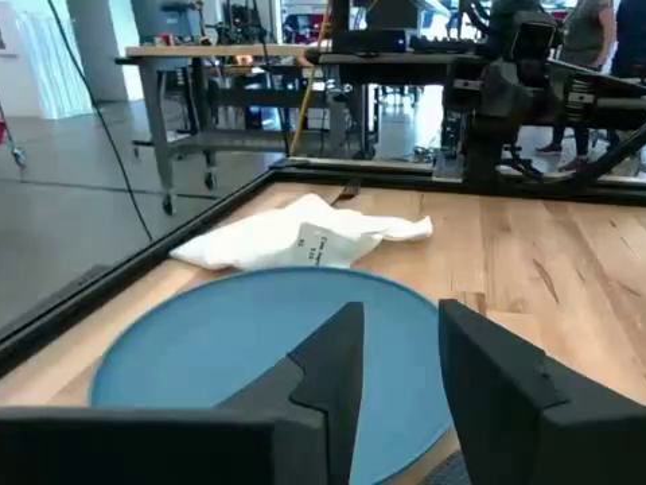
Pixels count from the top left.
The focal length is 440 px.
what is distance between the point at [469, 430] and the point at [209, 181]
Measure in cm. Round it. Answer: Close to 344 centimeters.
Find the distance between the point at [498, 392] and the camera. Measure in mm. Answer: The camera is 67 millimeters from the point at [498, 392].
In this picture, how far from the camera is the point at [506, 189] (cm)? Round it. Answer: That's 69 centimeters.
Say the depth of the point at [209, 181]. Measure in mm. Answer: Estimated at 3368 millimeters.
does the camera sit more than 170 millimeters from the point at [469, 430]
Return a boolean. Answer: false
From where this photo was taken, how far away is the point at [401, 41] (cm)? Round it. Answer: About 99 centimeters.
